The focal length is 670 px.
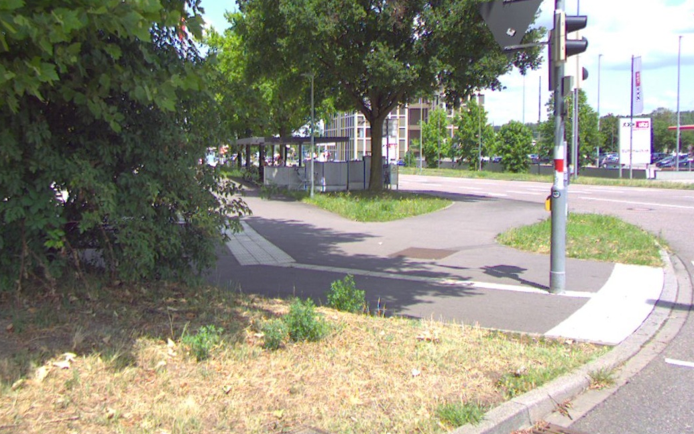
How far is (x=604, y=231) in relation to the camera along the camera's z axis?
1435cm

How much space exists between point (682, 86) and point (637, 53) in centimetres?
836

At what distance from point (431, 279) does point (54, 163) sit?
18.7 feet

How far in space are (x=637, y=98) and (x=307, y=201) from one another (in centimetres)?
5194

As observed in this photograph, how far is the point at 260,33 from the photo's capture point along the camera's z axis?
79.5ft

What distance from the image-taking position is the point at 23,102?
5.25 metres

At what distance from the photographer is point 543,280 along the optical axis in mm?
9226

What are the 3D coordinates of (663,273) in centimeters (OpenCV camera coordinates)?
(423, 71, 1013)

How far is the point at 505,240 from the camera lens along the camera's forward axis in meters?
13.5

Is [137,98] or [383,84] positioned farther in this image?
[383,84]

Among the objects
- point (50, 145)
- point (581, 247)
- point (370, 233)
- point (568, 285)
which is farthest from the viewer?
point (370, 233)

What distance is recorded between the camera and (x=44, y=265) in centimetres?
597

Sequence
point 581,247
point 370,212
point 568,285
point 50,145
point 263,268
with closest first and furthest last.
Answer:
point 50,145 < point 568,285 < point 263,268 < point 581,247 < point 370,212

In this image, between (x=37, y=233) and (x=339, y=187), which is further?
(x=339, y=187)

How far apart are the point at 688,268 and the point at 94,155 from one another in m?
8.84

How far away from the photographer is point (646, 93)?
217ft

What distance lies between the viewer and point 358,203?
73.5 ft

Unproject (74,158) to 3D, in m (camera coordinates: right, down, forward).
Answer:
(-2.19, -0.44, 5.07)

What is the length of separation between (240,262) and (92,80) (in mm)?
5923

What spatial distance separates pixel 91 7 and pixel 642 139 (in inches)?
2842

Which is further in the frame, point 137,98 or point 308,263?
point 308,263

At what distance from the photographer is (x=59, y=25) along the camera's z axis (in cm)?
381

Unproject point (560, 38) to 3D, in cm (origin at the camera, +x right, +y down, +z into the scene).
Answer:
(242, -199, 811)
